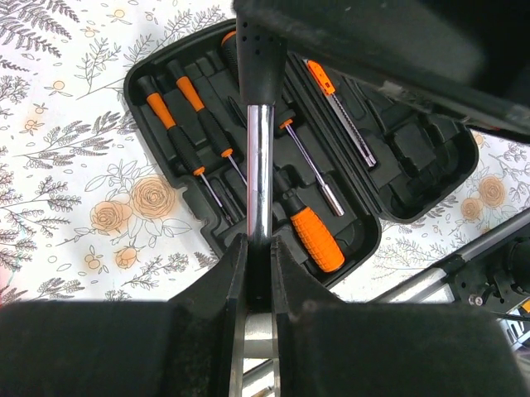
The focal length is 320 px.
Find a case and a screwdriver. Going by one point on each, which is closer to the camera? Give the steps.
Case: pixel (426, 155), depth ≈ 33.5 cm
Screwdriver: pixel (214, 131), depth ≈ 28.1 cm
Depths: 28.1 < 33.5
Closer to the camera: screwdriver
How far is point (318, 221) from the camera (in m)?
0.29
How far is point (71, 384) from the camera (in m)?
0.03
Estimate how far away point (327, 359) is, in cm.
3.4
